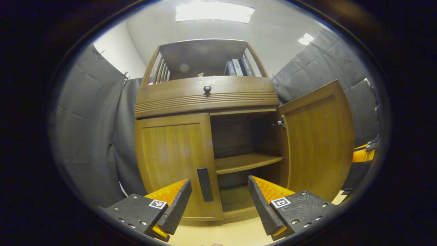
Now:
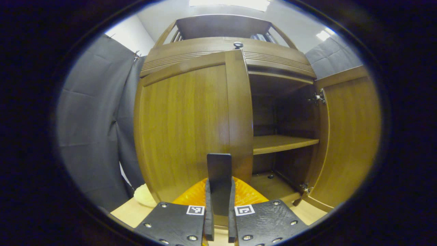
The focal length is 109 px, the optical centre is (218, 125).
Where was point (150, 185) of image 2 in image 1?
hidden
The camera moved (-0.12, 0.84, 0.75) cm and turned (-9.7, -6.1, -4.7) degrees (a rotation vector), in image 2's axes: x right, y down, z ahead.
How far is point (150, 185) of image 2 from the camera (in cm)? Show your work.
Match in image 1: hidden, so can't triangulate
Depth: about 18.4 cm
